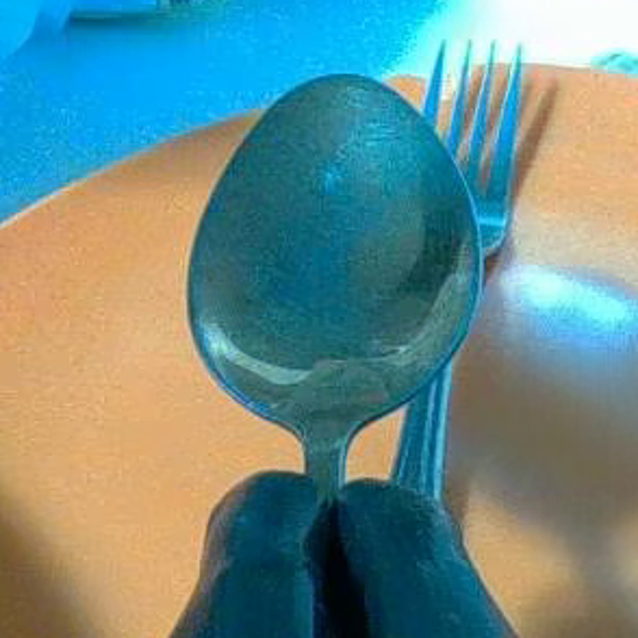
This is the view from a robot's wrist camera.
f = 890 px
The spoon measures 0.044 metres across.
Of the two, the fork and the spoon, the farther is the fork.
